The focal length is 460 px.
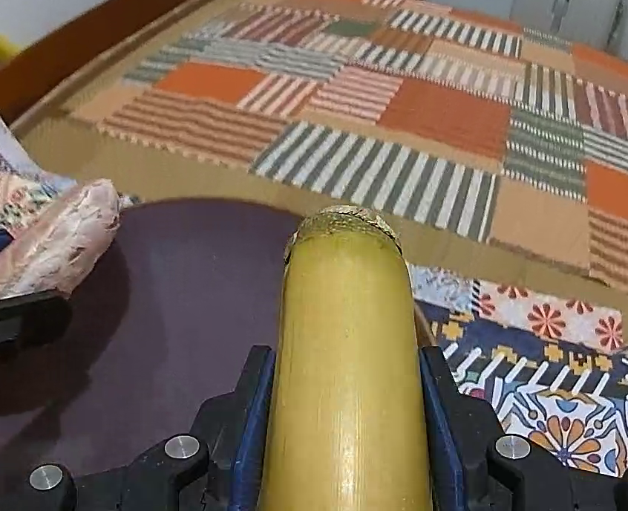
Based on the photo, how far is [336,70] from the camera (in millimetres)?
725

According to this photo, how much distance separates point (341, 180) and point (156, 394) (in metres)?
0.413

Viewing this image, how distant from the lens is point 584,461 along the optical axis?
14.0 cm

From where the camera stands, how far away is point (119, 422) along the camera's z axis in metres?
0.149

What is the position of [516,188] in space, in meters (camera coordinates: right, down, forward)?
(0.251, -0.084, 0.529)

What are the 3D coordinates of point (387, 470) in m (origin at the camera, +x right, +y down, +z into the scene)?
(0.013, 0.041, 0.080)

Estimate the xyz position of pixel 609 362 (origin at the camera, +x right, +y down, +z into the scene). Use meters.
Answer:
(0.129, 0.048, 0.168)

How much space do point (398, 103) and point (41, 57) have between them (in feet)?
2.058

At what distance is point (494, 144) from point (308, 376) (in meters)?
0.584

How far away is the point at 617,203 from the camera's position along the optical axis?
1.687 feet

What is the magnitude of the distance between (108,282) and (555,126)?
0.681 m

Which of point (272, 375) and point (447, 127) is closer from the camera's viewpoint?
point (272, 375)

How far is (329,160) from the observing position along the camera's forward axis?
1.842ft

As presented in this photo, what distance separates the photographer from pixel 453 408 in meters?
0.087

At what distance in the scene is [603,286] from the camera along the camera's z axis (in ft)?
1.393

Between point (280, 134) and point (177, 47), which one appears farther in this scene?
point (177, 47)

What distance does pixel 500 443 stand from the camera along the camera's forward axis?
74 millimetres

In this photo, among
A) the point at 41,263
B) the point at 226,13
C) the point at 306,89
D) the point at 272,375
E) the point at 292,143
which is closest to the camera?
the point at 272,375

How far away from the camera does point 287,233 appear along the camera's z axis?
19.0cm

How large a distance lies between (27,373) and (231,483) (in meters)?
0.132

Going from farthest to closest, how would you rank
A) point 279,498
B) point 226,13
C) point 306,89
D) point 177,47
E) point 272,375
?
1. point 226,13
2. point 177,47
3. point 306,89
4. point 272,375
5. point 279,498

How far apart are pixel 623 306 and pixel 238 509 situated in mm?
481

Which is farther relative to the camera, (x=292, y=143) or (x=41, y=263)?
(x=292, y=143)
